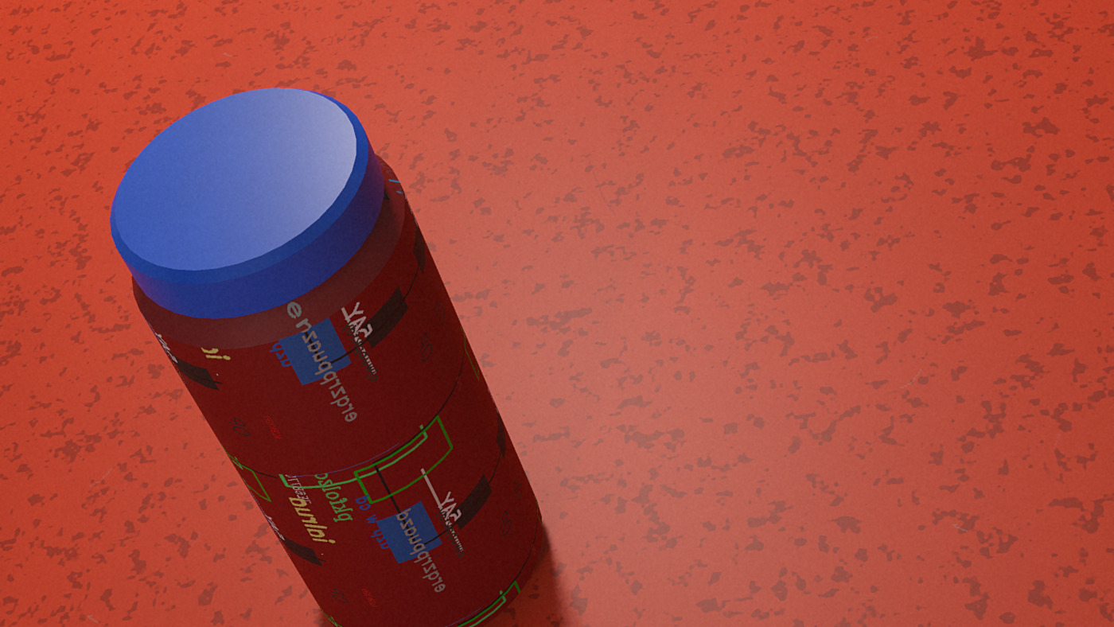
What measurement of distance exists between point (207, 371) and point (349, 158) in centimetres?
5.7

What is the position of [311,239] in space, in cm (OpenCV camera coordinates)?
(-5.1, -1.5, 40.7)

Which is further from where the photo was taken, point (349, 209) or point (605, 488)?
point (605, 488)

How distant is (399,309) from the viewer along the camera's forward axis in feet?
1.42

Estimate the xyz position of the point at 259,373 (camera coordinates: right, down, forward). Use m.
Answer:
(-0.064, 0.013, 0.424)

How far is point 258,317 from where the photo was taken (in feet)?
1.37

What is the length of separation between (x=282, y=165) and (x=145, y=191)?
0.104 ft

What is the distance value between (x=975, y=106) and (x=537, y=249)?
139 mm

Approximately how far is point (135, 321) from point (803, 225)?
212 mm

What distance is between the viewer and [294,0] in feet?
2.35

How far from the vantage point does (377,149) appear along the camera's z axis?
64.8 centimetres

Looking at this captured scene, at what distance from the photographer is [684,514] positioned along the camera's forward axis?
519mm

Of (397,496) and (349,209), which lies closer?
(349,209)

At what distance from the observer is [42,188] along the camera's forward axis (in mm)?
679

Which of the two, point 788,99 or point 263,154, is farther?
point 788,99

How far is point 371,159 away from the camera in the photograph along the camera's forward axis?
1.388 feet

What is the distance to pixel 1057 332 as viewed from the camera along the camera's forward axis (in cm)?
52.8

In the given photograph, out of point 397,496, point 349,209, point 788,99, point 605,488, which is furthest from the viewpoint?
point 788,99

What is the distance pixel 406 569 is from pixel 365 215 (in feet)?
0.34

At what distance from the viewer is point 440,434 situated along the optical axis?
18.05 inches

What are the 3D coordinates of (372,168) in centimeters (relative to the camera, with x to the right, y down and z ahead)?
(-4.0, -3.1, 42.3)

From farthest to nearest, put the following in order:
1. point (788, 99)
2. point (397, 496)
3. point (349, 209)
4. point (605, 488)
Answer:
point (788, 99) → point (605, 488) → point (397, 496) → point (349, 209)

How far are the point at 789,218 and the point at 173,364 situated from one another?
213mm
